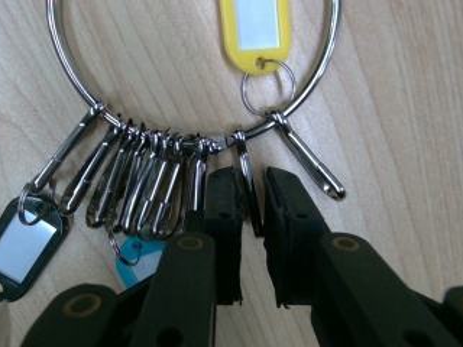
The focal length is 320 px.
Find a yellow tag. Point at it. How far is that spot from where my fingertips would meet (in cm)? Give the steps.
Where the fingertips would meet: pixel (248, 191), depth ≈ 11.2 cm
Yellow tag: pixel (255, 18), depth ≈ 9.8 cm
Ahead = object depth − fingertip depth = 9.8 − 11.2 = -1.4 cm
Right of the fingertips ≈ 0.1 cm
Down from the fingertips ≈ -5.5 cm
Distance = √(ahead² + right² + down²) = √((-1.4)² + 0.1² + (-5.5)²) = 5.7 cm
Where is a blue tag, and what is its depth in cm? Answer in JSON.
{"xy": [135, 249], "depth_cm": 11.5}
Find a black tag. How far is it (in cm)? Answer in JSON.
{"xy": [16, 252], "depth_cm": 11.3}
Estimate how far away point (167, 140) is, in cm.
10.5
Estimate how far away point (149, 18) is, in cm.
9.9
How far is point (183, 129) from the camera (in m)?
0.108
